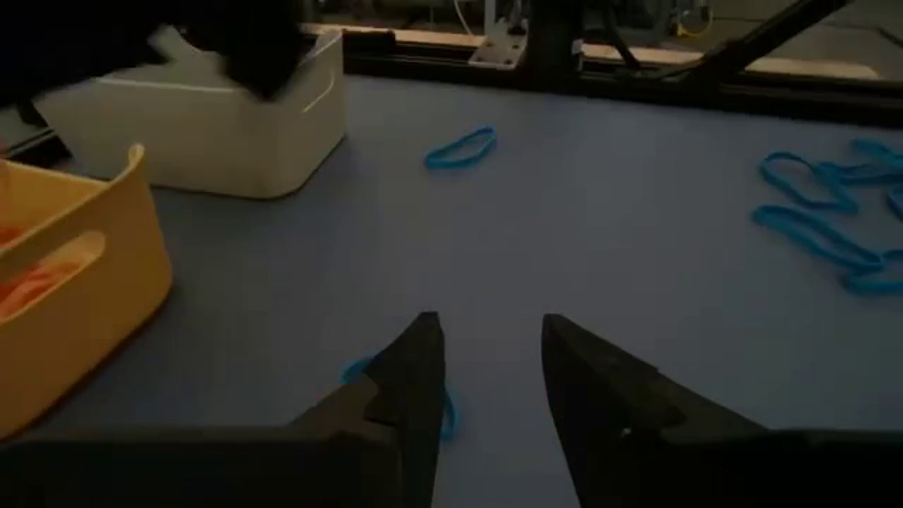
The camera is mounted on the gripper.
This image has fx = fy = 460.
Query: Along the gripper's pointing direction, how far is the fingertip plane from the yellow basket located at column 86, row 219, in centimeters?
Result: 8.4
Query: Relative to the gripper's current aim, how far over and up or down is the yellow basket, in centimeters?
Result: 16.3 left, then 0.7 up
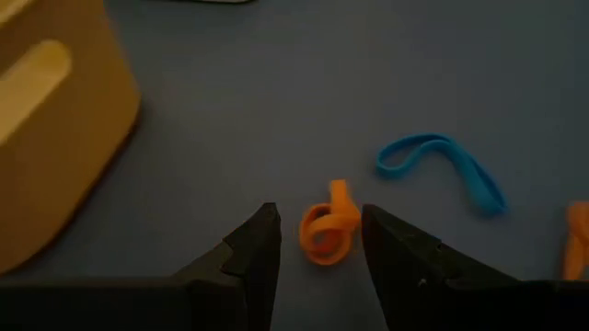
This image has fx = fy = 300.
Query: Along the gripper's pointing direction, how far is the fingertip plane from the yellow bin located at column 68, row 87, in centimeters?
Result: 2.1
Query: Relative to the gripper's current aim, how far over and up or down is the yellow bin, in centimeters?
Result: 9.8 left, then 4.6 up
